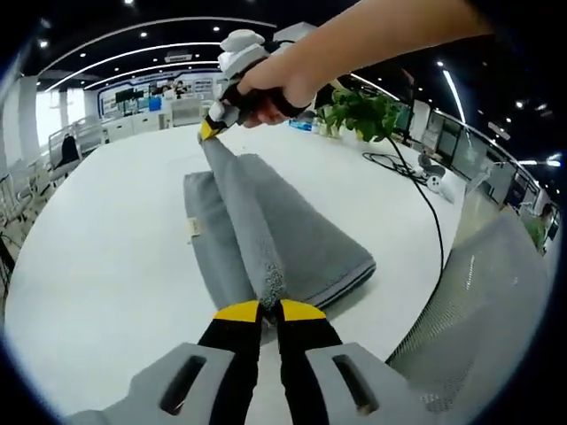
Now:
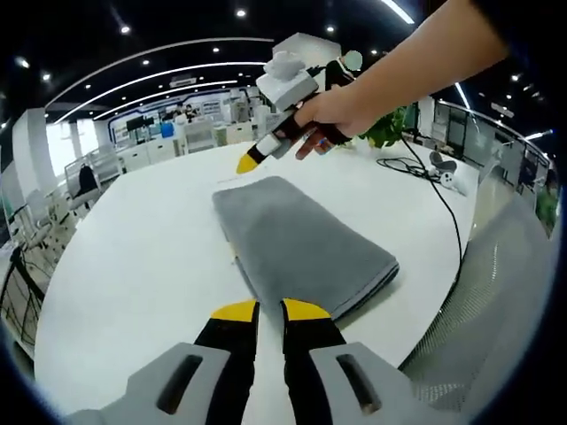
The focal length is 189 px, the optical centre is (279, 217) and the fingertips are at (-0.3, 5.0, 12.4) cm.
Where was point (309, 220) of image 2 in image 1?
[283, 203]
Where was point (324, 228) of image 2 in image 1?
[298, 214]
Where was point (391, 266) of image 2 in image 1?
[367, 265]
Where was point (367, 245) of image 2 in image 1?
[343, 239]
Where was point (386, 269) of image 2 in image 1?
[362, 267]
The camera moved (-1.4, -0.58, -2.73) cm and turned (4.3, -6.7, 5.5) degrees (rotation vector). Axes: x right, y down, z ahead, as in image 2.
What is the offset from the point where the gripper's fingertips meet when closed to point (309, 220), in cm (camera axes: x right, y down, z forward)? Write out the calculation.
Same point in image 1: (283, 203)
Lens distortion: small
With the camera's turn undone = (283, 203) rotated by (-4.3, 6.7, -5.5) degrees = (305, 216)
Disparity in x = 305 - 309 = -4 px, too small to triangulate
Depth by eye ≈ 33.3 cm
Right of the camera = (x - centre x) × depth / focal length = (309 - 279) × 33.3 / 189 = 5.3 cm
Down from the camera = (y - centre y) × depth / focal length = (220 - 217) × 33.3 / 189 = 0.5 cm
Offset = (right, down, depth) - fingertips = (5.3, 0.5, 33.3) - (-0.3, 5.0, 12.4) = (5.6, -4.5, 20.9) cm
Would the fingertips close on that exact spot? no
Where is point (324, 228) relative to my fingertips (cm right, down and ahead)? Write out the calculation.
Same point in image 1: (298, 214)
Lens distortion: small
With the camera's turn undone = (298, 214) rotated by (-4.3, 6.7, -5.5) degrees = (321, 225)
Disparity in x = 321 - 324 = -3 px, too small to triangulate
Depth by eye ≈ 30.4 cm
Right of the camera ≈ 7.5 cm
Down from the camera ≈ 1.9 cm
Offset = (right, down, depth) - fingertips = (7.5, 1.9, 30.4) - (-0.3, 5.0, 12.4) = (7.8, -3.1, 18.0) cm
Would the fingertips close on that exact spot? no
